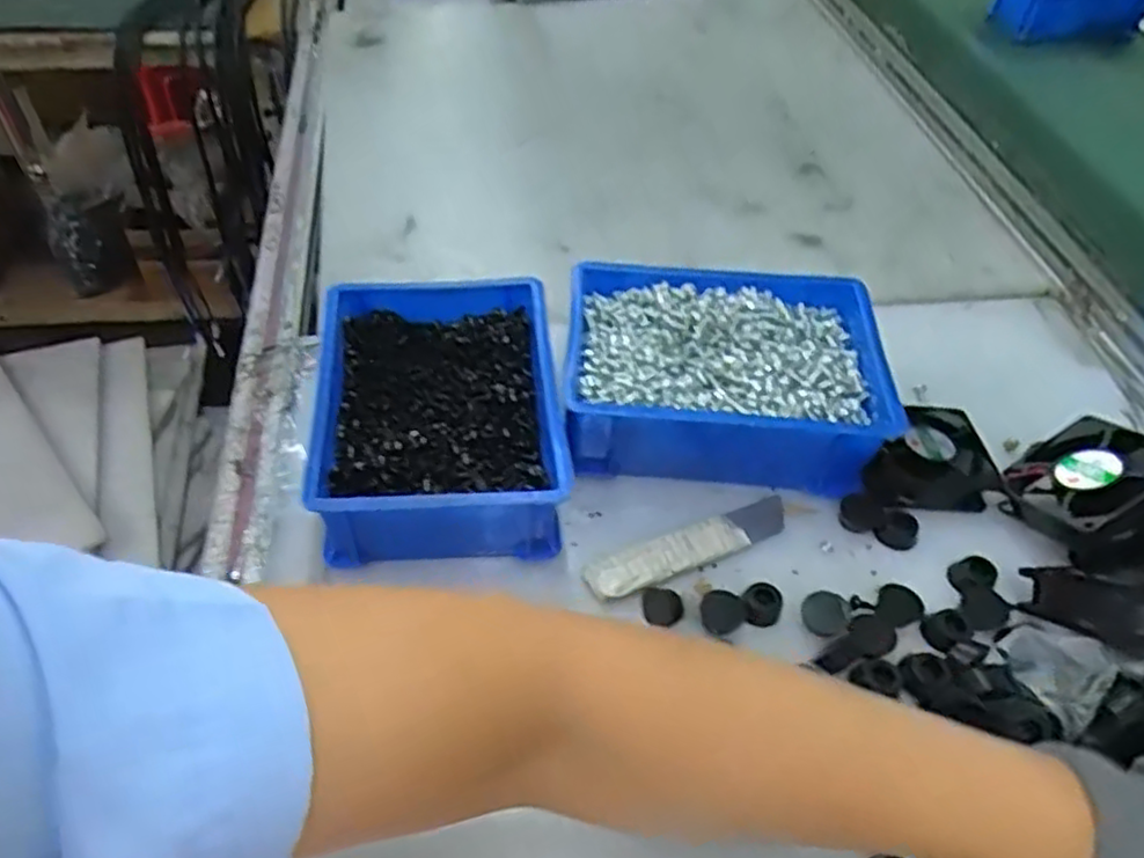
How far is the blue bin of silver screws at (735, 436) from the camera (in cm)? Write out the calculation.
Endpoints: (563, 382), (903, 407)
True size: about 22.6 cm
Size in pixels = sqrt((903 - 563)^2 + (407 - 382)^2) = 341 px
Focal length: about 770 px
Distance = focal length * true size / size in pixels = 770 * 22.6 / 341 = 51.0 cm
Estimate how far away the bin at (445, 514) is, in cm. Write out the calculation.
Endpoints: (438, 283), (438, 558)
True size: about 17.6 cm
Size in pixels = 558 - 283 = 275 px
Distance = focal length * true size / size in pixels = 770 * 17.6 / 275 = 49.3 cm
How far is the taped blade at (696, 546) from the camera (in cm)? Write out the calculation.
Endpoints: (588, 587), (784, 512)
True size: about 12.5 cm
Size in pixels = sqrt((784 - 588)^2 + (587 - 512)^2) = 210 px
Distance = focal length * true size / size in pixels = 770 * 12.5 / 210 = 45.8 cm
